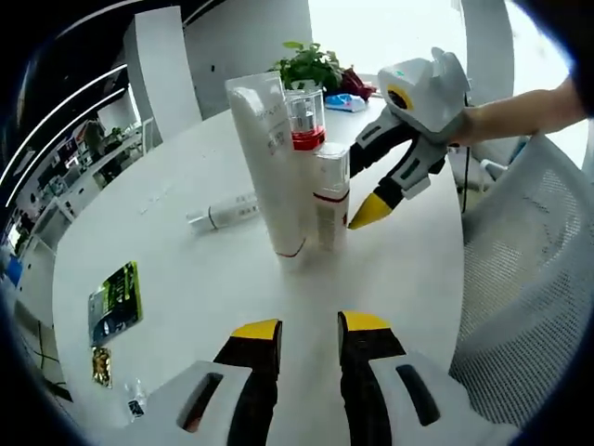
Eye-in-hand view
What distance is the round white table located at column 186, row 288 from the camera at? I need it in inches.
8.1

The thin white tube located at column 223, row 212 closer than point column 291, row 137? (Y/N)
N.

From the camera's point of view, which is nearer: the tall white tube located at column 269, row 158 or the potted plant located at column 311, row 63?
tall white tube

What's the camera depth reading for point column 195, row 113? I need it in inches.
88.5

